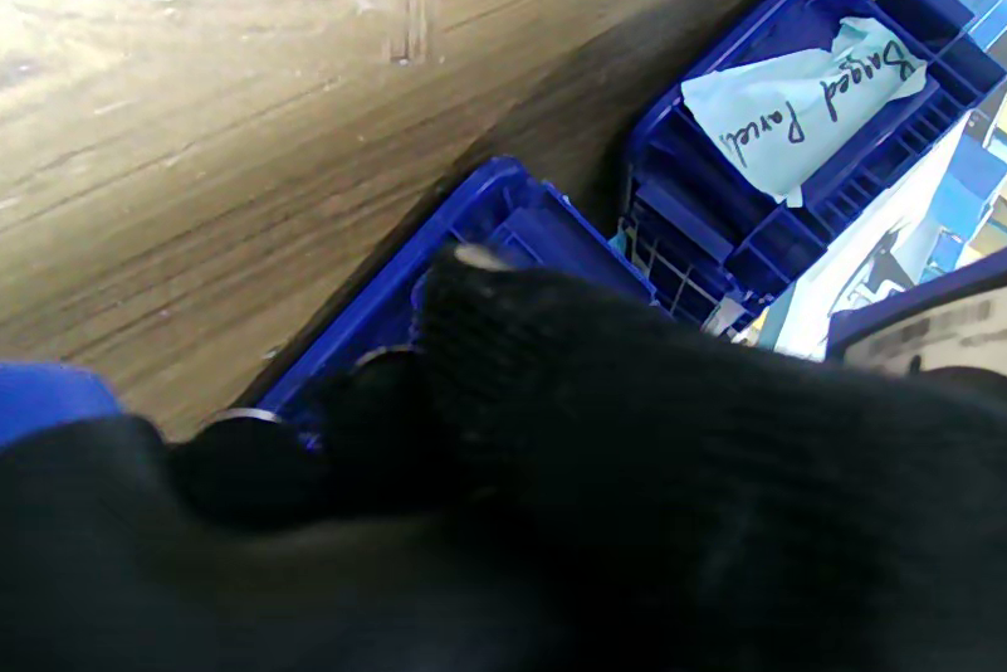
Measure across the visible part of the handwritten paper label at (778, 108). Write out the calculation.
Real size ≈ 12.6 cm
Edge pixels: (726, 158), (873, 19)
Apparent size = √((873 − 726)² + (158 − 19)²) = 202 px
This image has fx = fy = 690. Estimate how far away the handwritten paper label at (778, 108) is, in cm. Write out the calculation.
Distance from the camera = focal length × real size / apparent size = 690 × 12.6 / 202 = 43.0 cm
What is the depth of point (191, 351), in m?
0.27
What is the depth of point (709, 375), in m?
0.08
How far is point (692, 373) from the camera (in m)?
0.08
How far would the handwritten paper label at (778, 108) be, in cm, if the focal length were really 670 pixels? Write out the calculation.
Distance from the camera = focal length × real size / apparent size = 670 × 12.6 / 202 = 41.8 cm
